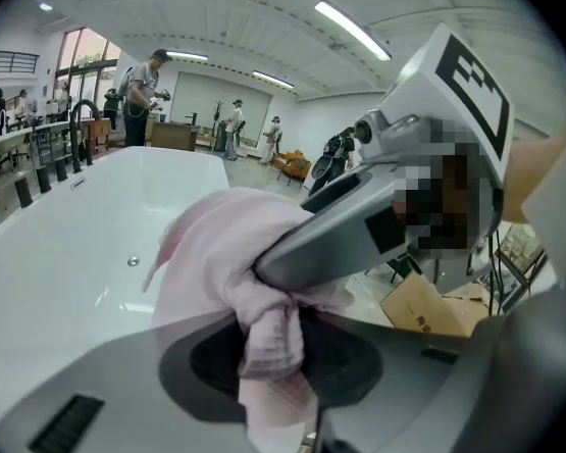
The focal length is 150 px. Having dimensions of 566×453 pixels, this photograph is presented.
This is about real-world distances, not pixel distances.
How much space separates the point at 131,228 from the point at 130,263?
277 mm

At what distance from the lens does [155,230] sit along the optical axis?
0.83 meters

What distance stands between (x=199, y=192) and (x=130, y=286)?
81.7cm

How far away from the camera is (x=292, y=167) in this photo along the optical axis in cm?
419.5

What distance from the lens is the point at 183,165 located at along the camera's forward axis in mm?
991

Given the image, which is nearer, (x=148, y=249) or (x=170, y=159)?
(x=148, y=249)

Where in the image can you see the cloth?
(272, 341)

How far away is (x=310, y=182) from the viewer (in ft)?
13.27

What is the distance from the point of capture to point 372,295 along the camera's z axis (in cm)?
122.5

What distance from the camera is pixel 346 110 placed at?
3.31m

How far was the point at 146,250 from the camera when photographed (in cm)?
68.6

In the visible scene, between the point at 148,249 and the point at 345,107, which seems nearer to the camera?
the point at 148,249

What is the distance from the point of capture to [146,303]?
483 millimetres

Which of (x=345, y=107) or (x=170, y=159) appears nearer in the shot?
(x=170, y=159)

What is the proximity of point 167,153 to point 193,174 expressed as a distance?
10.31 inches

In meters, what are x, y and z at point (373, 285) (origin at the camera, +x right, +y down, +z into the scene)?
(0.902, 0.564, 1.357)

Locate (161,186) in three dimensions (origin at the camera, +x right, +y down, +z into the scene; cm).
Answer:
(-92.6, -32.5, 95.8)

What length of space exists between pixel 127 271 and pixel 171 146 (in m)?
1.56
